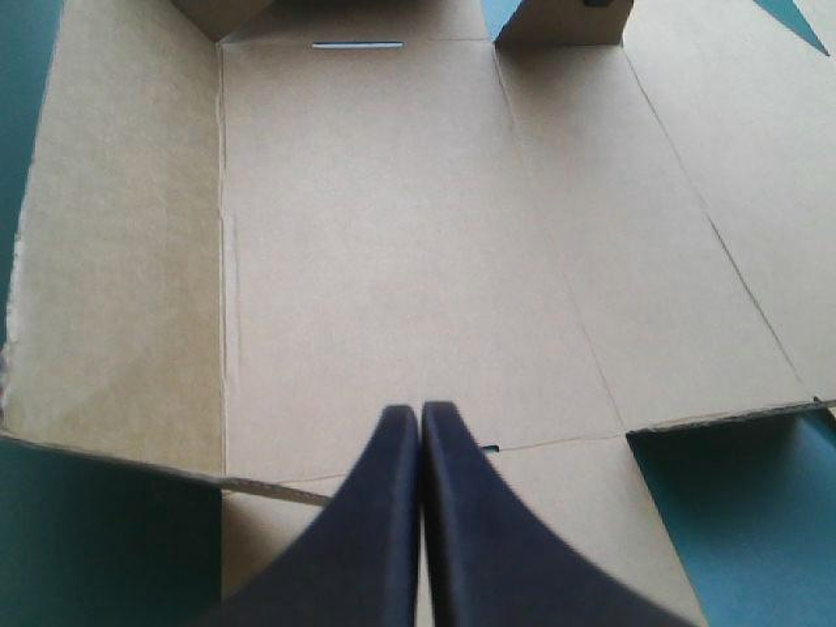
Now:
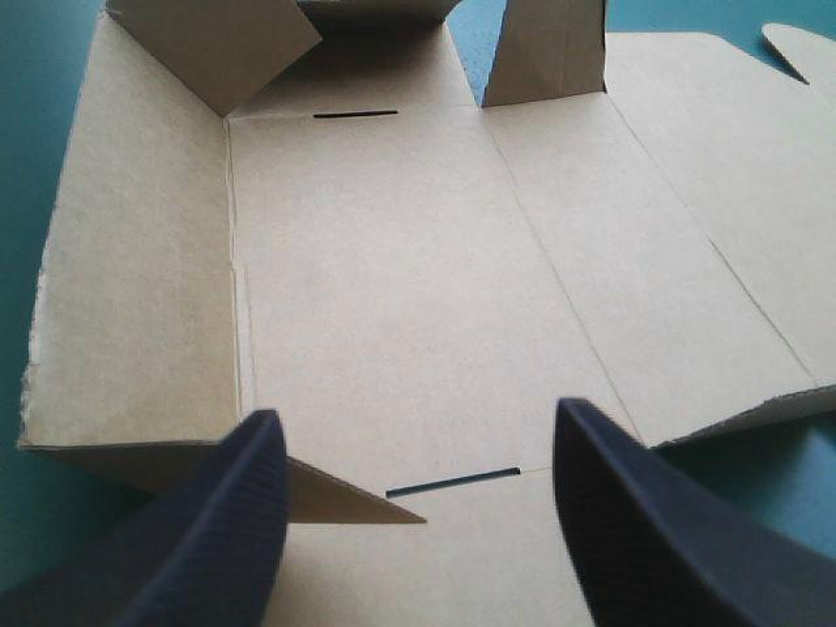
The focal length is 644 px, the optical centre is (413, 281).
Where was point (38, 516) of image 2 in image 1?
[28, 495]
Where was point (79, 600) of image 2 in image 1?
on the gripper
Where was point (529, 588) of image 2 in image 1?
hidden
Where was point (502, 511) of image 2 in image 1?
hidden
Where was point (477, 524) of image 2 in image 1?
hidden
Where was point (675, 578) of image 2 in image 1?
on the gripper
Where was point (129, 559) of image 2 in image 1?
on the gripper
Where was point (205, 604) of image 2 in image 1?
on the gripper
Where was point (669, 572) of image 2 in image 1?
on the gripper
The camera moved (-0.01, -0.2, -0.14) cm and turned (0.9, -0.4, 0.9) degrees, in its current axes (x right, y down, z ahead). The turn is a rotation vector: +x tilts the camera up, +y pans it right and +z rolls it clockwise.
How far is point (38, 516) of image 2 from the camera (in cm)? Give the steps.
Match in image 1: (28, 495)
Lens distortion: small
Without the rotation = (28, 495) rotated by (-0.9, 0.4, -0.9) degrees = (35, 511)
Disparity in y = 511 - 516 = -5 px, too small to triangulate
Depth: about 26.4 cm
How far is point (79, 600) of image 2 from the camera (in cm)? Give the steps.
Match in image 1: it moves with the camera, so can't triangulate
Depth: about 6.4 cm
